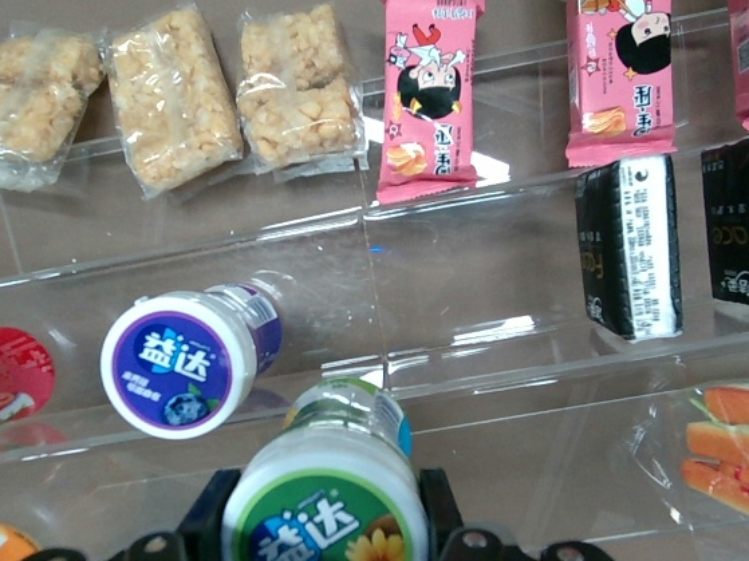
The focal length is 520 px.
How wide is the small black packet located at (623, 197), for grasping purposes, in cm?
roughly 4.3 cm

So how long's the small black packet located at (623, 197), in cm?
Around 7.3 cm, longest side.

